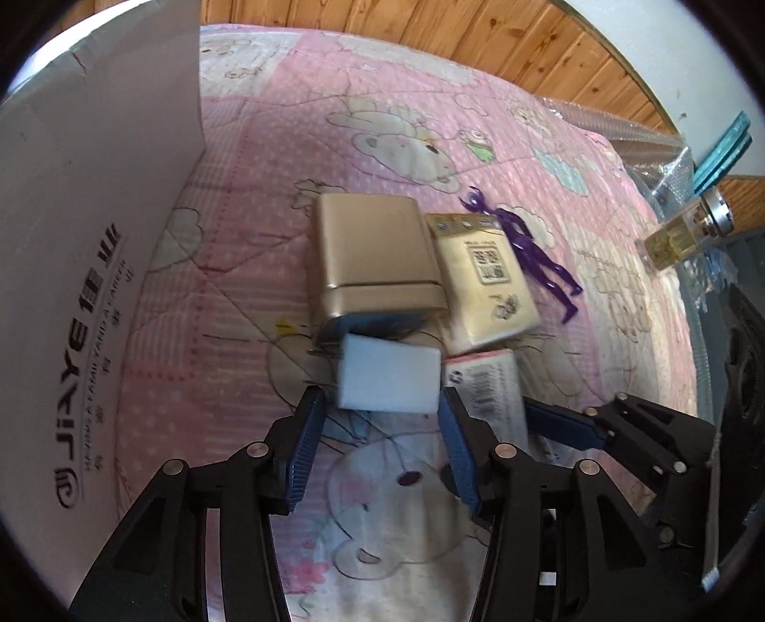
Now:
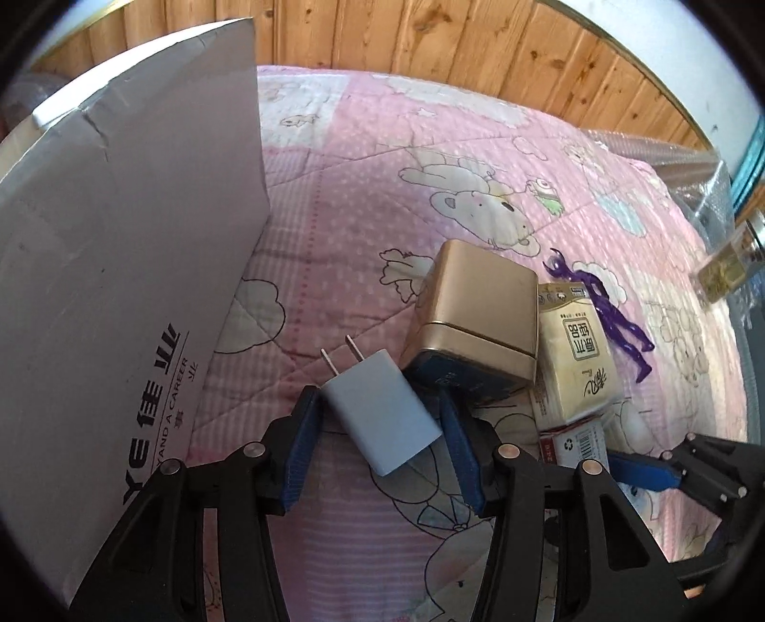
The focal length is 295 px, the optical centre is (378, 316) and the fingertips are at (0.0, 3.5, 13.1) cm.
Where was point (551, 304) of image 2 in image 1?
[454, 231]
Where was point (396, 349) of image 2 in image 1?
[297, 264]
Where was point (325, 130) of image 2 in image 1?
[265, 81]
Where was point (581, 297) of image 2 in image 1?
[490, 227]
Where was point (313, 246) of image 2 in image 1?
[235, 178]
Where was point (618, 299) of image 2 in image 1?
[545, 243]
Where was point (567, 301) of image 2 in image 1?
[473, 230]
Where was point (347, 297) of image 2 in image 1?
[258, 218]
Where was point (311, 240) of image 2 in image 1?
[235, 173]
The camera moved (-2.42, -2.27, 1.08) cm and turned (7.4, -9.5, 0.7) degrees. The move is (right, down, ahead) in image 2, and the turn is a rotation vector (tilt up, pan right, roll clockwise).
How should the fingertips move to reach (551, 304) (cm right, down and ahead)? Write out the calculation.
In image 1: (454, 231)
Lens distortion: too large to triangulate
Depth by eye ≈ 13.6 cm
Right of the camera ≈ 9.1 cm
Down from the camera ≈ -0.7 cm
Offset = (right, down, depth) − fingertips = (9.1, -0.7, 13.6) − (0.0, 3.5, 13.1) = (9.1, -4.2, 0.5) cm
Between the fingers? no
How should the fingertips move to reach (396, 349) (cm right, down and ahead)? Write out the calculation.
In image 1: (297, 264)
Lens distortion: small
With the camera's turn undone = (297, 264) rotated by (-7.4, 9.5, -0.7) degrees = (348, 304)
Parallax in x = 348 − 396 = -48 px
Pixels from centre = 348 − 378 = -30 px
Depth = (focal length × move right − pixels from centre × move ahead) / parallax = (295 × (-2.42) − (-30) × 1.08) / (-48) = (-713.9 − (-32.4)) / (-48) = -681.5 / (-48) = 14.2 cm
Right of the camera = (x − centre x) × depth / focal length = (396 − 378) × 14.2 / 295 = 0.9 cm
Down from the camera = (y − centre y) × depth / focal length = (349 − 316) × 14.2 / 295 = 1.6 cm
Offset = (right, down, depth) − fingertips = (0.9, 1.6, 14.2) − (0.0, 3.5, 13.1) = (0.9, -1.9, 1.1) cm
Between the fingers? no
